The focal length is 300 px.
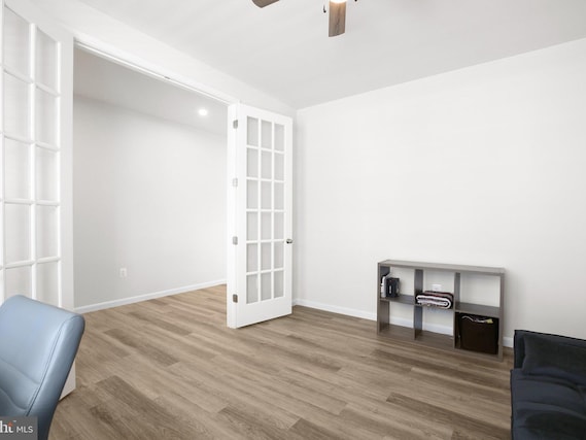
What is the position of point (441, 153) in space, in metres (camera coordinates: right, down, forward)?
(1.54, -0.70, 3.15)

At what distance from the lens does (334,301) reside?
392cm

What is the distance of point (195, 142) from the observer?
515 cm

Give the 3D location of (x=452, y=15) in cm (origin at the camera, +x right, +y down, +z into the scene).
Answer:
(117, -150, 223)

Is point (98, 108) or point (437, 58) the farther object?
point (98, 108)

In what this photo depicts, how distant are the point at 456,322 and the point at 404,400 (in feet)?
3.88

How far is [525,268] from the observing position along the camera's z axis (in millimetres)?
2733

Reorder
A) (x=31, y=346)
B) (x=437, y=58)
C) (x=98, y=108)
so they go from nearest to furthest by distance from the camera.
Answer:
(x=31, y=346), (x=437, y=58), (x=98, y=108)

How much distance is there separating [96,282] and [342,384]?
11.2 ft

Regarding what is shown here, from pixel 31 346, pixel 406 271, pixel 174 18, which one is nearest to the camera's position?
pixel 31 346

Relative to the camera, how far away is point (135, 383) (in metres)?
2.20

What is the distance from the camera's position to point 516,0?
2.05m

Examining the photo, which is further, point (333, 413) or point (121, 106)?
point (121, 106)

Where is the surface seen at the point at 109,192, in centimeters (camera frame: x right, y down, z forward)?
(-247, -37, 411)

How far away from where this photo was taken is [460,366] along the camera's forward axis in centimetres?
249

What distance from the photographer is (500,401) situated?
1991 millimetres

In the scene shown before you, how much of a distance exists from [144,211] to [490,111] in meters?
4.47

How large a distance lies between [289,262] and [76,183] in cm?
284

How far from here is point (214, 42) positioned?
2.66 metres

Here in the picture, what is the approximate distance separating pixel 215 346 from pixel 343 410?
4.61ft

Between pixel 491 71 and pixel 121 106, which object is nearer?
pixel 491 71

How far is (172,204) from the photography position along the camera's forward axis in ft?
15.9

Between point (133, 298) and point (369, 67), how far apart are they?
13.8 feet
